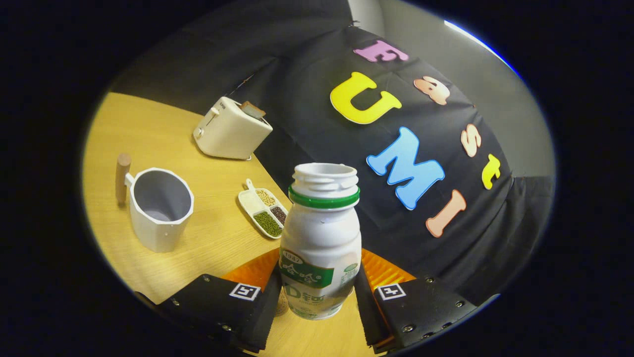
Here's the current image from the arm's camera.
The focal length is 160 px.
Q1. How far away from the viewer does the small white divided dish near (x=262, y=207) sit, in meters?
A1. 0.403 metres

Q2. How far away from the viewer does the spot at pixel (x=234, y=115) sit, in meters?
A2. 0.323 metres

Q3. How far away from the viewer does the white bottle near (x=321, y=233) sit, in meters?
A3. 0.082 metres

